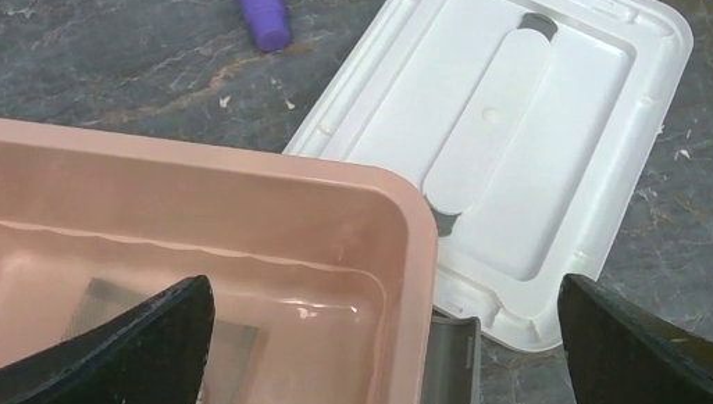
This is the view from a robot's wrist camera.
Prompt: Is the distance from the camera to the spot at pixel (123,82) smaller than the distance from the camera to the spot at pixel (120,275)?
Response: No

Prompt: What is the depth value of the spot at pixel (574,313)? (Unit: centimeters) Number only.
Response: 13.2

Prompt: How far is the spot at pixel (99,25) from where the picture was taken? (Unit: centimeters) Number only.
Response: 47.2

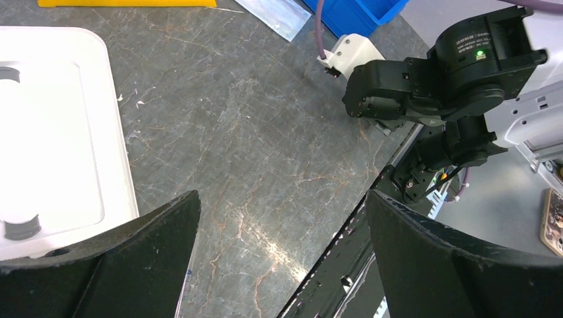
Prompt: Is the distance from the camera to the spot at pixel (122,152) smaller than the distance from the camera to the spot at pixel (249,168)?
Response: Yes

Prompt: What is the depth value of the spot at pixel (54,144)? (Unit: centimeters) Number only.
Response: 33.0

Prompt: How far is the spot at pixel (30,72) from where the picture was taken? (Unit: centimeters) Number only.
Response: 34.2

